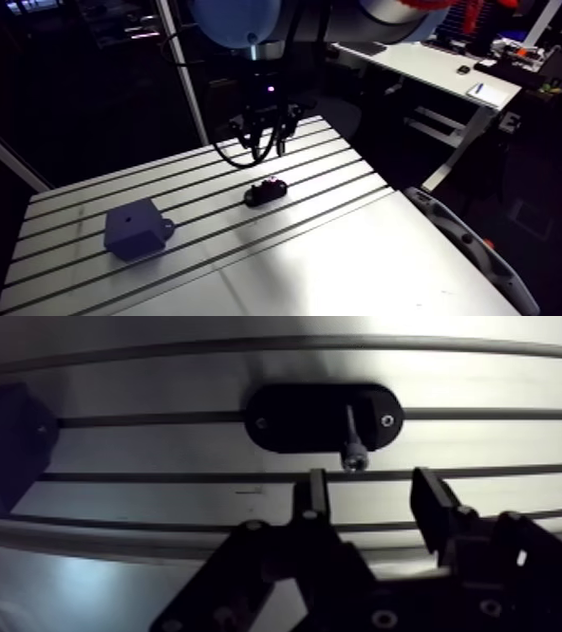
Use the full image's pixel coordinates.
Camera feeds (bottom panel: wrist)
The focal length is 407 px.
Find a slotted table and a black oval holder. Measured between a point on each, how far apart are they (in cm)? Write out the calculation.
Slotted table: at (486, 368), depth ≈ 25.1 cm
Black oval holder: at (323, 417), depth ≈ 25.7 cm
Difference across the image ≈ 11.7 cm
Depth difference = 25.7 − 25.1 = 0.6 cm
Straight-line distance = √(difference across the image² + depth difference²) = √(11.7² + 0.6²) = 11.7 cm
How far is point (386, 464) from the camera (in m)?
0.289
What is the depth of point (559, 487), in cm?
29.9
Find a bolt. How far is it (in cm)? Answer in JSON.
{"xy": [352, 442], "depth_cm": 23.2}
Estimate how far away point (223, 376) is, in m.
0.259
